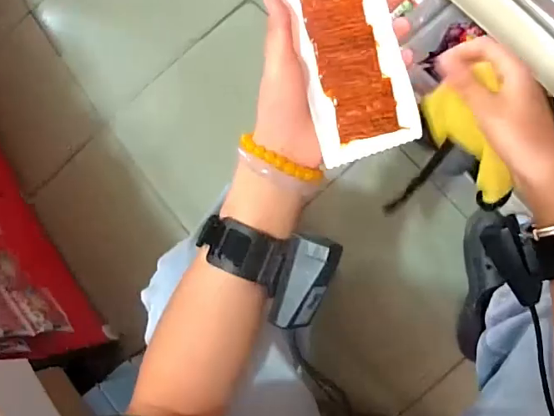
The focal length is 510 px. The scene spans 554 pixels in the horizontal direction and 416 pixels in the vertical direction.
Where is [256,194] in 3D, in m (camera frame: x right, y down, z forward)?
(-0.015, -0.010, 0.363)

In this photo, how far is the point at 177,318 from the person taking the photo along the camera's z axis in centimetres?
36.7

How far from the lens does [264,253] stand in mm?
368

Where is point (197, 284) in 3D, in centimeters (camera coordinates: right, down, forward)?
(-5.7, 5.5, 36.4)

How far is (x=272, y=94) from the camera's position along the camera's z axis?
0.340 meters

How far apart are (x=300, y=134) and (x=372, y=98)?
59 millimetres

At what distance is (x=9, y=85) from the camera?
1018 mm

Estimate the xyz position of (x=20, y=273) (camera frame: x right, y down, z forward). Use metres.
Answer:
(-0.405, 0.112, 0.738)

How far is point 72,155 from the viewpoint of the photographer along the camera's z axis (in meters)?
0.949

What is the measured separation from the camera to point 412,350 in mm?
851

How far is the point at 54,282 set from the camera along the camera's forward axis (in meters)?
0.792

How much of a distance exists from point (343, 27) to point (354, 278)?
620mm

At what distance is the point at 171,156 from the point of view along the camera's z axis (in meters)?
0.992

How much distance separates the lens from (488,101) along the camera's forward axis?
0.322 metres
